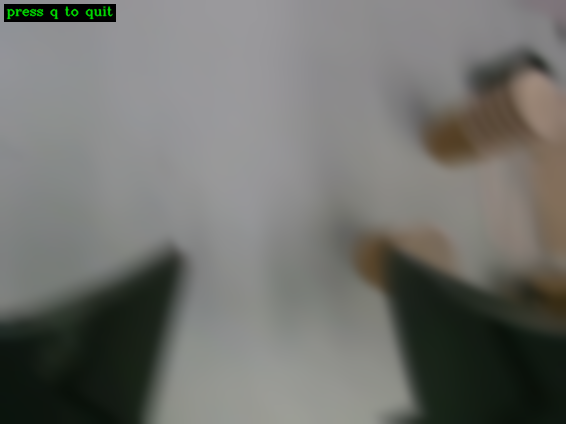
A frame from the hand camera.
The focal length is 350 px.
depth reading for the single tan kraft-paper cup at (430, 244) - 15 inches
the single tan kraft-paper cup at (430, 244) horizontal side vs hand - right
